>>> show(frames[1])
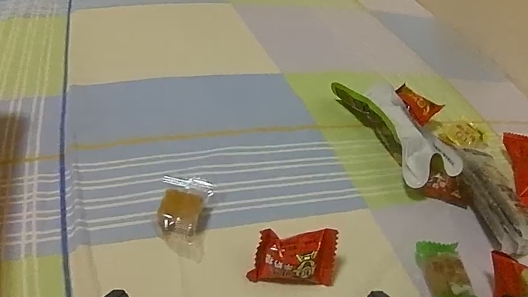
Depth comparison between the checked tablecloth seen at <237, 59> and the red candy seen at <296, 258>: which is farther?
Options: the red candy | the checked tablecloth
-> the checked tablecloth
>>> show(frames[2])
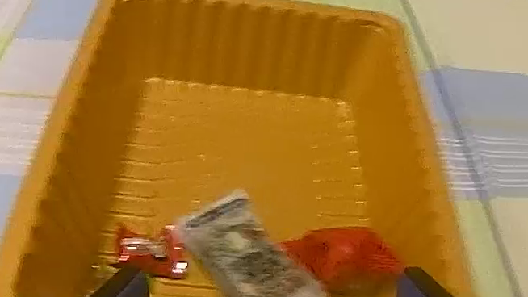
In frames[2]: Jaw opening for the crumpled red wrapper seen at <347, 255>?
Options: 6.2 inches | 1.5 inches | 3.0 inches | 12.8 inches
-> 1.5 inches
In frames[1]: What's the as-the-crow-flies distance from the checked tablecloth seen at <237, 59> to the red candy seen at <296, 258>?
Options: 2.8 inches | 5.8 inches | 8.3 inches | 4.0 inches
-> 8.3 inches
